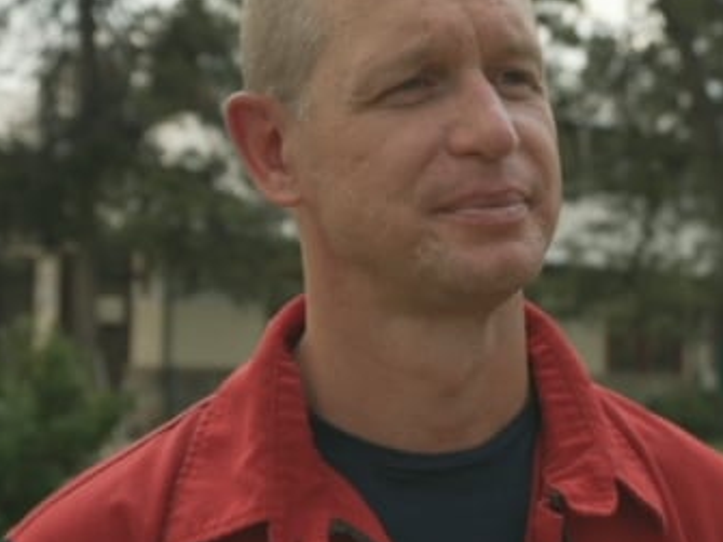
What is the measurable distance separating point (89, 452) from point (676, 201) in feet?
24.6

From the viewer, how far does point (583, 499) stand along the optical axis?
1953 millimetres

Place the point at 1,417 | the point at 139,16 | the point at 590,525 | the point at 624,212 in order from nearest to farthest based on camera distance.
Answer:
the point at 590,525 < the point at 1,417 < the point at 624,212 < the point at 139,16

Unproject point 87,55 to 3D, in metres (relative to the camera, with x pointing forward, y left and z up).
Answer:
(31.33, 4.94, 3.90)

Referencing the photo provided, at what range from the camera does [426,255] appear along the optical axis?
194 cm

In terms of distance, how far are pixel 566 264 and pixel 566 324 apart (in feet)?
2.38

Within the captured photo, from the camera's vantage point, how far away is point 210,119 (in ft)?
84.5

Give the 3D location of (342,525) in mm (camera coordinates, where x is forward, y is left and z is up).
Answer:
(1897, 21, -282)

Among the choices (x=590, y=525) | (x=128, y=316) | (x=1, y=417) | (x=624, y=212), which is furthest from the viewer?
(x=128, y=316)

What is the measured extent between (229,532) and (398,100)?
1.72ft

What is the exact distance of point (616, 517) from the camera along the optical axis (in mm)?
1999

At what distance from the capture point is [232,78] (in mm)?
24469

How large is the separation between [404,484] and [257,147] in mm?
460

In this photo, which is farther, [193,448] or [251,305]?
[251,305]

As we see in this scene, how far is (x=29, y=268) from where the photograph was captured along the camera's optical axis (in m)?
41.8

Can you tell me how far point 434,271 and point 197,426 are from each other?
14.7 inches

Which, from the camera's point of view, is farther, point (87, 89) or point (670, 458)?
point (87, 89)

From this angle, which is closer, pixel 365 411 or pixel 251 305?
pixel 365 411

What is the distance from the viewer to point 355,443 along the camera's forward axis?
6.71 feet

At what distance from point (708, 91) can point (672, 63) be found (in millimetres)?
551

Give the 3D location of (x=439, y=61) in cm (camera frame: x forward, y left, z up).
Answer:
(198, -9, 24)

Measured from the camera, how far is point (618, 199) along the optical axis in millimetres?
15075

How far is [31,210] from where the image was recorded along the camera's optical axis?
32115 mm
